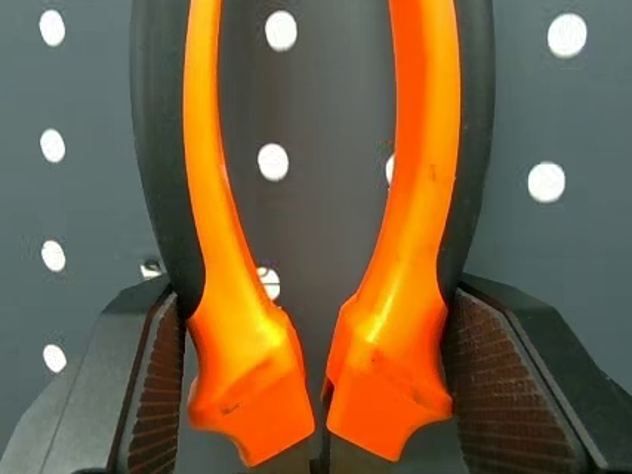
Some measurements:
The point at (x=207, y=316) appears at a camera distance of 3 inches.
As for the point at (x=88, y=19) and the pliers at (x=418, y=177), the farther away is the point at (x=88, y=19).
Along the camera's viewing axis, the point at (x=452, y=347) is 4 inches out.
